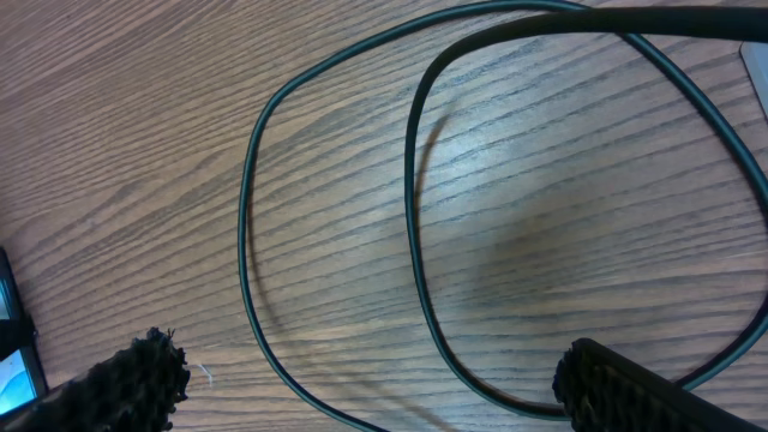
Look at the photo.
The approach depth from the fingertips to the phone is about 14.4 cm.
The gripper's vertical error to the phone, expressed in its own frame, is 16.7 cm down.
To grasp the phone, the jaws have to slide left.
